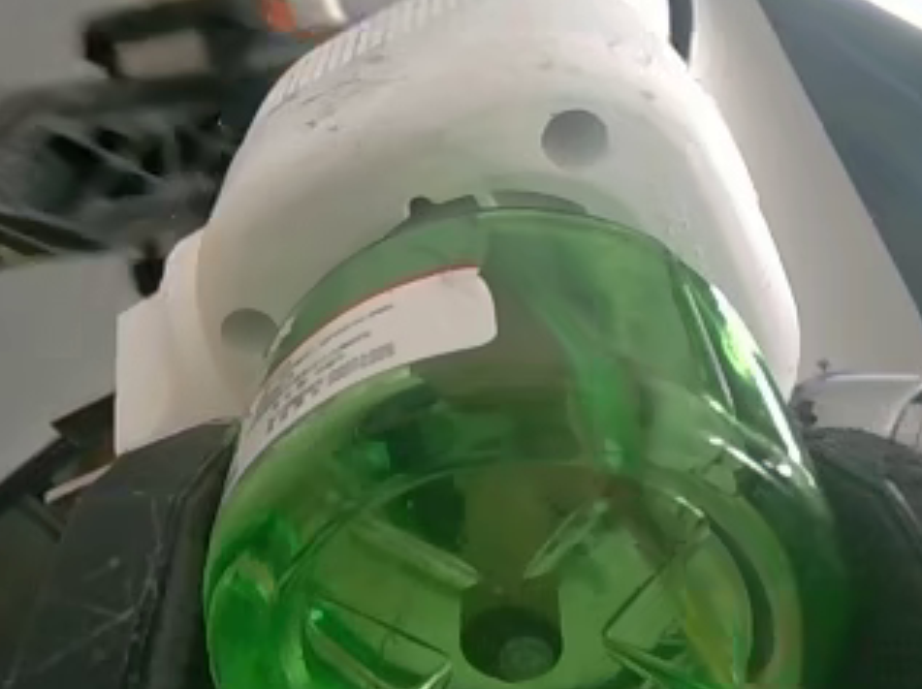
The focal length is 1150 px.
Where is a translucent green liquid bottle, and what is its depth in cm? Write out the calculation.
Position in the image: (527, 588)
Edges: (238, 457), (841, 621)
Span in the image = sqrt((841 - 238)**2 + (621 - 457)**2) = 625 px
Actual span ~ 4.2 cm
Distance from the camera = focal length * actual span / span in the image = 1150 * 4.2 / 625 = 7.7 cm
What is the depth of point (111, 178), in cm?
19.8
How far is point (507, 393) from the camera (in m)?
0.07
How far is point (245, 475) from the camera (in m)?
0.08
